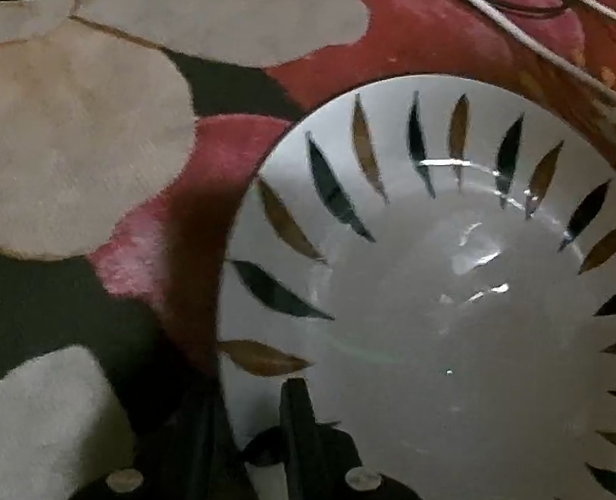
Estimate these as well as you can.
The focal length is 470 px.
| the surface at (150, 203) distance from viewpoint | 6 in. |
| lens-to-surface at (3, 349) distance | 5 in. |
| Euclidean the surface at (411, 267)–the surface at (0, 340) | 6 in. |
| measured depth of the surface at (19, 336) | 5 in. |
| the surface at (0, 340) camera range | 5 in. |
